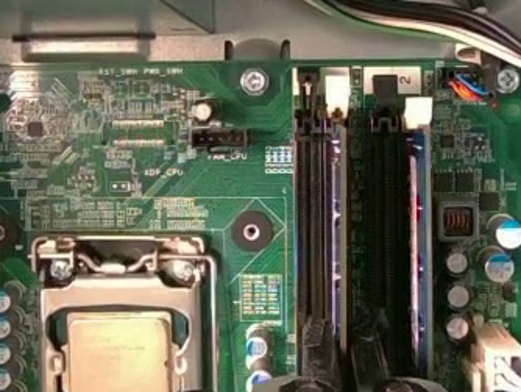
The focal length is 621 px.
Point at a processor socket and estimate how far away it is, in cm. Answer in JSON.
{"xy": [125, 348], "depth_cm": 17.4}
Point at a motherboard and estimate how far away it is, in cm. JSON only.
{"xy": [119, 145], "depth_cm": 18.0}
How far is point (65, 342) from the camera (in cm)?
17.6
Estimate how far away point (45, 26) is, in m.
0.170
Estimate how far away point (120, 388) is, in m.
0.174
